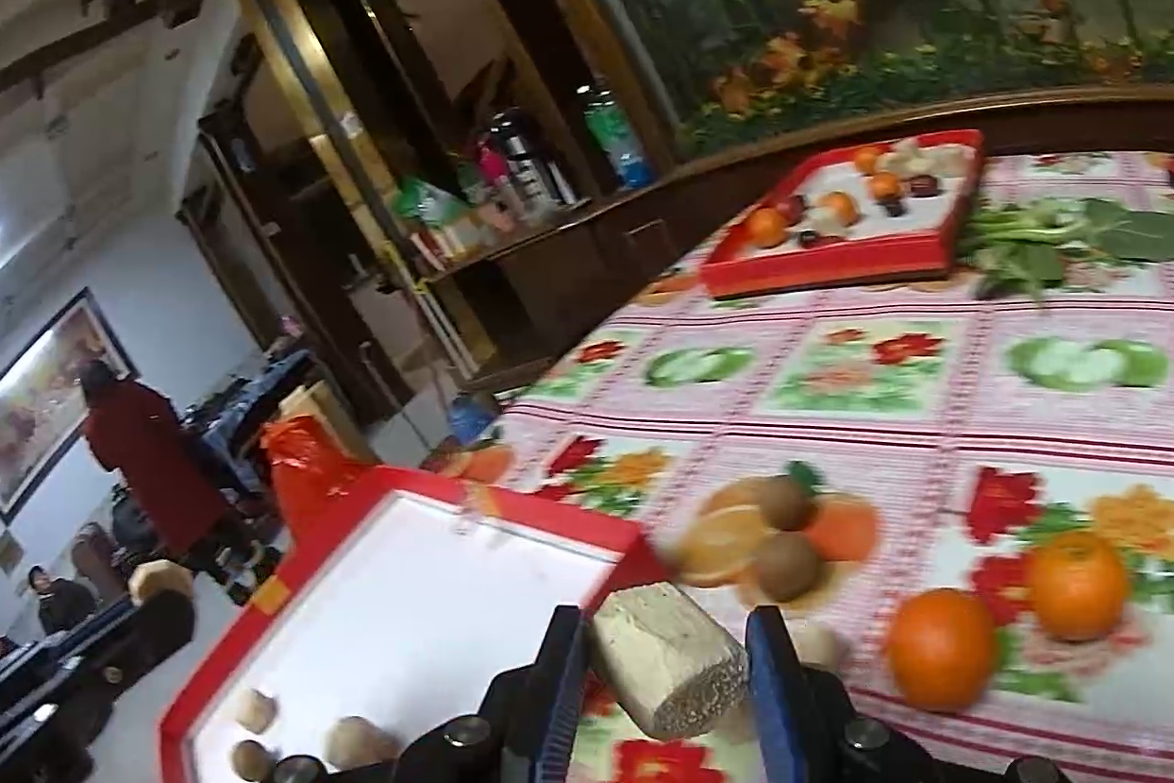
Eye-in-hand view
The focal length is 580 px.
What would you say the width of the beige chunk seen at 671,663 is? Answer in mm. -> 34 millimeters.
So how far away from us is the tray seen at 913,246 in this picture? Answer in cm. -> 32.3 centimeters.
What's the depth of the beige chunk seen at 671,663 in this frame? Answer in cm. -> 10.6 centimeters.
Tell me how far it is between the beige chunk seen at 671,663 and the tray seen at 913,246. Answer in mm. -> 323 millimeters.
